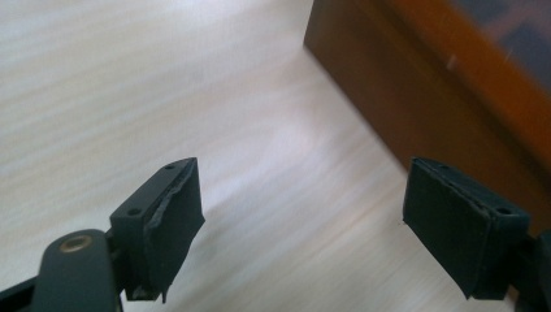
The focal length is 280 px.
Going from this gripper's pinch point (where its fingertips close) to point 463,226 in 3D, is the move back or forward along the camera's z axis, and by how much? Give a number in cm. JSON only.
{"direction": "back", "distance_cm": 4.3}

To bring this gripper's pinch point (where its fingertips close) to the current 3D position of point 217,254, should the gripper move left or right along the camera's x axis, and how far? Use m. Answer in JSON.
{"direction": "left", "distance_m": 0.035}

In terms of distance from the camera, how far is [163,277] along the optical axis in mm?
70

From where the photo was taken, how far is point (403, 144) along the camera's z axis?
14.0 centimetres

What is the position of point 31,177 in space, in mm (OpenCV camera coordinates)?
(-109, 10, 125)

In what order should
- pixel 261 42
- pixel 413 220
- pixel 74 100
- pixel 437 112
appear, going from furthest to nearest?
pixel 261 42, pixel 74 100, pixel 437 112, pixel 413 220

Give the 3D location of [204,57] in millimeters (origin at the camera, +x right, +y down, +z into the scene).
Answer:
(-40, -56, 160)

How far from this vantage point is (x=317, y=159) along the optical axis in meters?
0.145

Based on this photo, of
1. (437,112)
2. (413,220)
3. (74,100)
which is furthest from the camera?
(74,100)

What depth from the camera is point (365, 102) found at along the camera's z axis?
0.487 ft

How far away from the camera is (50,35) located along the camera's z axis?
0.504 feet

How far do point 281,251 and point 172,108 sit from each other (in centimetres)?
9.0

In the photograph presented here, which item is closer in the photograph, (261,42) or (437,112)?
(437,112)

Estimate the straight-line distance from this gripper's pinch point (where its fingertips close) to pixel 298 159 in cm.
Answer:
3.1

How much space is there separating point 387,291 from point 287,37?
0.148m

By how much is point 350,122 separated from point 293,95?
0.115ft

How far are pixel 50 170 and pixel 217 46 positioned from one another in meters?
0.106

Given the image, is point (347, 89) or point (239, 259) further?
point (347, 89)

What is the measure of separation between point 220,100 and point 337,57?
6.7 centimetres

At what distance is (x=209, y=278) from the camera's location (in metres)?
0.118

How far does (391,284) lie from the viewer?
0.126 meters

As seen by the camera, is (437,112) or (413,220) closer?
(413,220)

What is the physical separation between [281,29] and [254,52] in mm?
26

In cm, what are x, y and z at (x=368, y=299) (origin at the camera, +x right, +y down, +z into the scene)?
(4.1, 6.3, 12.2)

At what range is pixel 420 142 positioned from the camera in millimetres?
131

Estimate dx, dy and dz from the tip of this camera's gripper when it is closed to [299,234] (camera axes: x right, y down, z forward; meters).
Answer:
(0.001, 0.030, 0.017)

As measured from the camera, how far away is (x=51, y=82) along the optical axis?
5.65 inches
